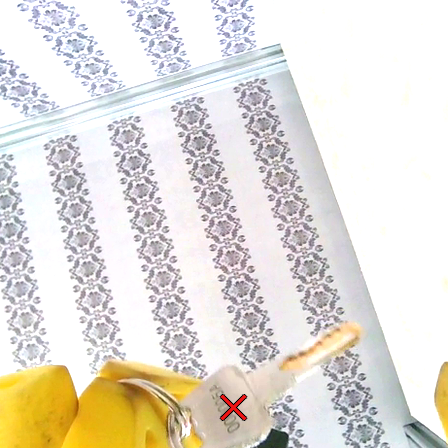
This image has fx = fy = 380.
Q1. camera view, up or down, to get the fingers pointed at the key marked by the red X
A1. down

